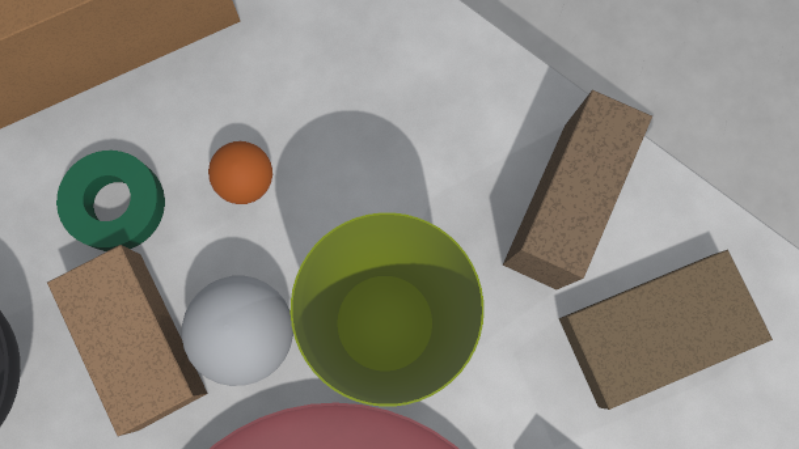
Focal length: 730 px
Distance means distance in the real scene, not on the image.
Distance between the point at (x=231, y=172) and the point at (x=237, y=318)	10 cm
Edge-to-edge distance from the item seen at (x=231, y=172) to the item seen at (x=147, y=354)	7 cm
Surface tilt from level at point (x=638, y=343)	0°
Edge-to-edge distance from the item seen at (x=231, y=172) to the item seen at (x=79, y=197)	4 cm
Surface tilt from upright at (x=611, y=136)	90°
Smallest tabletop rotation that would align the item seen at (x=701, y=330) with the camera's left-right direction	22°
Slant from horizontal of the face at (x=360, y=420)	30°
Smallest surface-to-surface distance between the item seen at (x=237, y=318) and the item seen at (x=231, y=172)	5 cm
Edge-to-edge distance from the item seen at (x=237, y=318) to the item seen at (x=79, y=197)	6 cm
